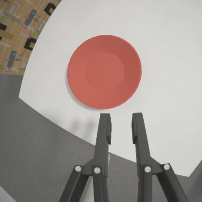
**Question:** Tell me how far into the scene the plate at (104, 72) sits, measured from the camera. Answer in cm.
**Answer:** 22

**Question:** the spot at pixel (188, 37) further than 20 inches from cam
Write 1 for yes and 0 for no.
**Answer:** 0

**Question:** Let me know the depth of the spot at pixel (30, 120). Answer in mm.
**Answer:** 1167

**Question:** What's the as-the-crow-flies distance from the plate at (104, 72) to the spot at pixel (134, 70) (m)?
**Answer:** 0.06

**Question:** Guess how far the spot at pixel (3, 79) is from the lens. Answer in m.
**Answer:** 1.25

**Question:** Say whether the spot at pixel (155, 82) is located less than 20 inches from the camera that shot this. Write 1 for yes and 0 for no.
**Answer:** 1

